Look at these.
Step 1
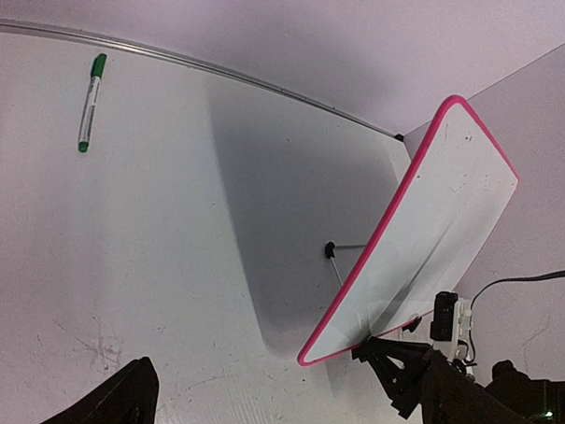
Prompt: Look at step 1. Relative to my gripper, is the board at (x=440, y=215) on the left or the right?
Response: right

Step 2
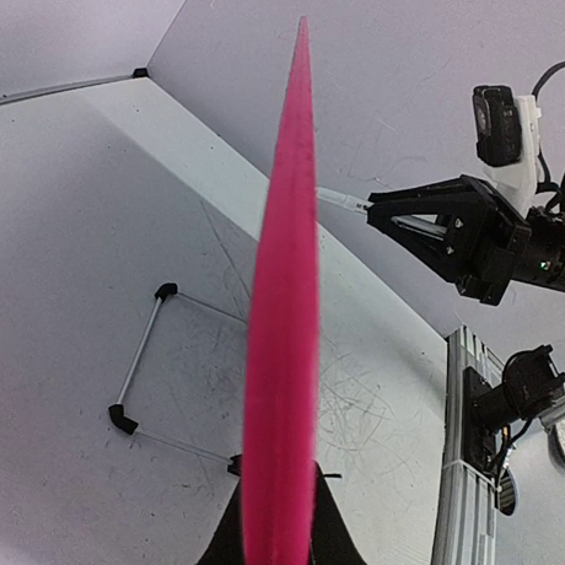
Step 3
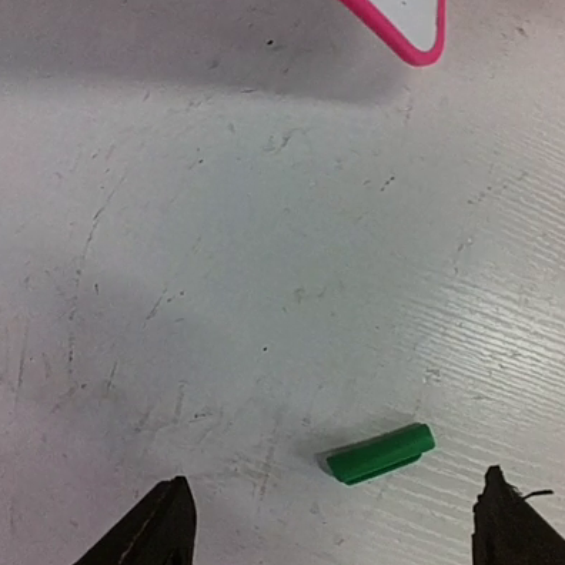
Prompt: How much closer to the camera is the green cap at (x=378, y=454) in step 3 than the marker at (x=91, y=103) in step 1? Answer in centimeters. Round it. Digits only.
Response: 10

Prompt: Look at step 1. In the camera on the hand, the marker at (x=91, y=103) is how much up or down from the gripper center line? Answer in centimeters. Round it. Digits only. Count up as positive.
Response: 8

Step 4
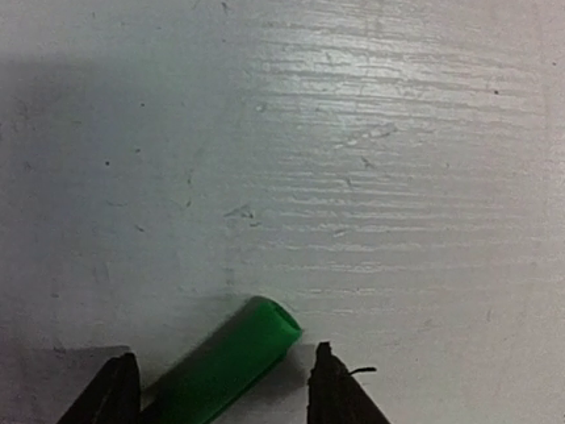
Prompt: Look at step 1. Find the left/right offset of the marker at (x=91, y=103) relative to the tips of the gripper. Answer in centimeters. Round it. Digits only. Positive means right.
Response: -22

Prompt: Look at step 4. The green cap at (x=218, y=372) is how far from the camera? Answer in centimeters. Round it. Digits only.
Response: 9

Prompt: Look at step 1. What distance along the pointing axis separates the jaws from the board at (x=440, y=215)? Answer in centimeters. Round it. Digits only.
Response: 22

